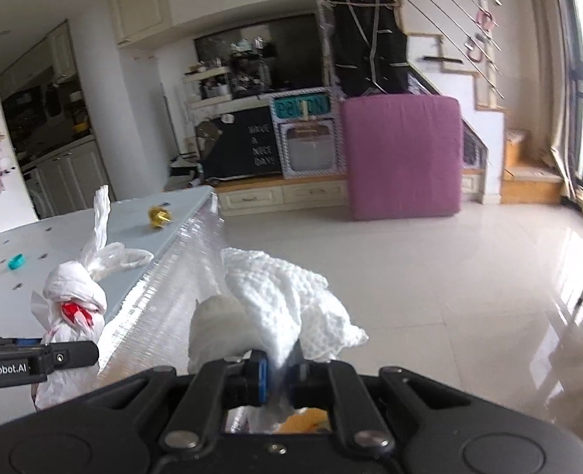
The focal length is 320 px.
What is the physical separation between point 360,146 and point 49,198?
111.10 inches

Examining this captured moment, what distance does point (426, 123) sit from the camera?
5.478 ft

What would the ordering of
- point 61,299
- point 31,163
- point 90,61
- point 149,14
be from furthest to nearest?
point 31,163 → point 90,61 → point 149,14 → point 61,299

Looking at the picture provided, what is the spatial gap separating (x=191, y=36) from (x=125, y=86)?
2.215 feet

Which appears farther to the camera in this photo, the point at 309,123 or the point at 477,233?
the point at 309,123

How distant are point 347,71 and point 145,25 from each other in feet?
4.485

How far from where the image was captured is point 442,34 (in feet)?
5.026

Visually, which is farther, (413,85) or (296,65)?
(296,65)

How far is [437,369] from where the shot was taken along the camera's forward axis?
99.6 centimetres

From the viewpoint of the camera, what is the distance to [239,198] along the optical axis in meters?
2.278

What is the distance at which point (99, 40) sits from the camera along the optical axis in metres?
1.739

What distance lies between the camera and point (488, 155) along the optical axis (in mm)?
1846

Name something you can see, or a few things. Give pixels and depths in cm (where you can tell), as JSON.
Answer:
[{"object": "glossy tiled floor", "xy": [446, 290], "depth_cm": 134.0}, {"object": "crumpled white paper towel", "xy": [281, 304]}, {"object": "purple mattress", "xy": [403, 155], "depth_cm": 176.7}, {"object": "teal cap", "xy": [16, 262], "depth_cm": 54.2}]

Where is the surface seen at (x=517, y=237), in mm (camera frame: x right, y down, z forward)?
(1358, -30, 1610)

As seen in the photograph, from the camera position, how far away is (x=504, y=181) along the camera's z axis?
6.204ft

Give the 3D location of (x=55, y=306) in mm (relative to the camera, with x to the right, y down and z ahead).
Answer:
(-180, 49, 195)

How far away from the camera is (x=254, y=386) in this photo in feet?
0.286

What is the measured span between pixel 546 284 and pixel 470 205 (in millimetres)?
904
